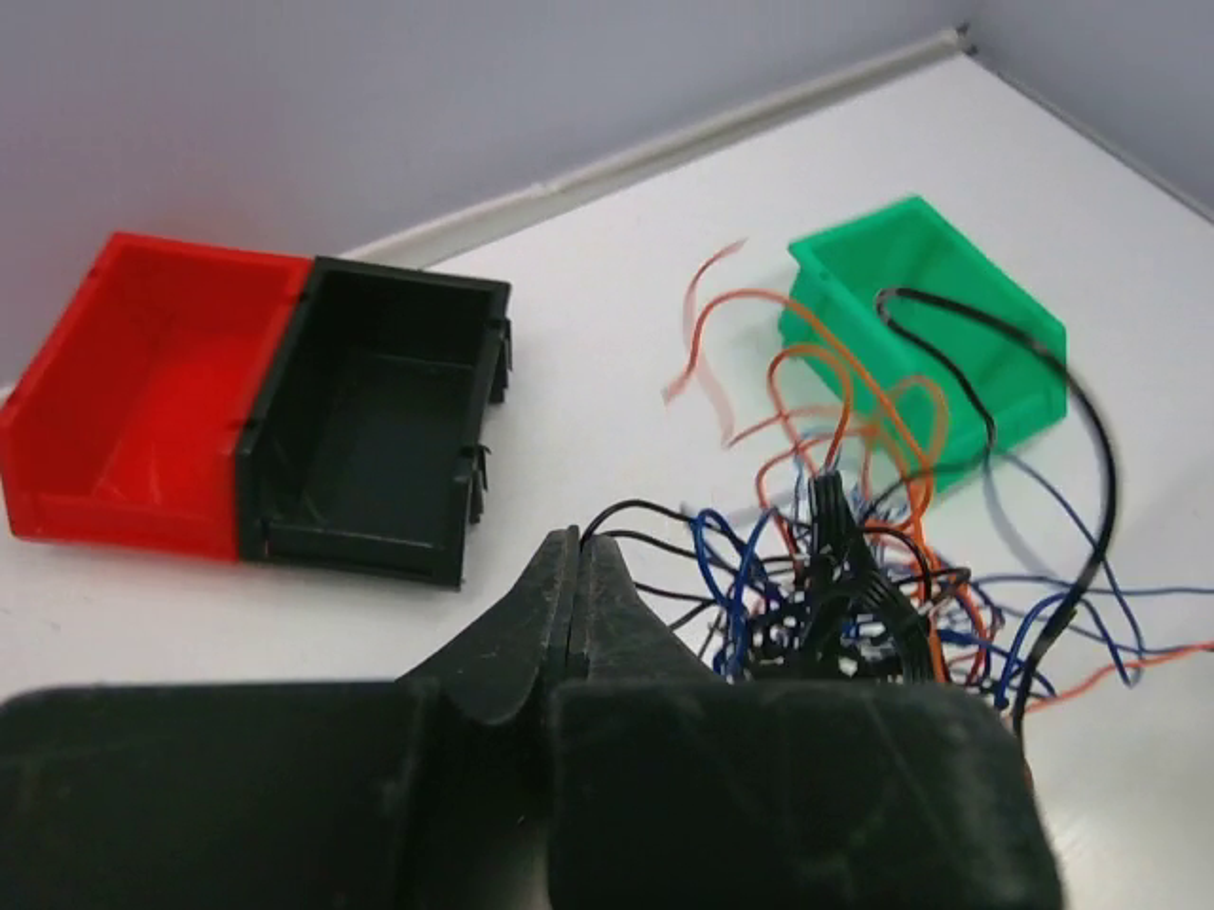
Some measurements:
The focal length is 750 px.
Judging by eye, the rectangular red plastic bin near column 124, row 416 is 44.6 cm from the camera.
To grasp the adjoining black bin near column 361, row 459, the gripper must open about 11.7 cm.
Taking depth into account, the rectangular red plastic bin near column 124, row 416 and the adjoining black bin near column 361, row 459 are 14.4 cm apart.
The longest side of the adjoining black bin near column 361, row 459 is approximately 17.7 cm.
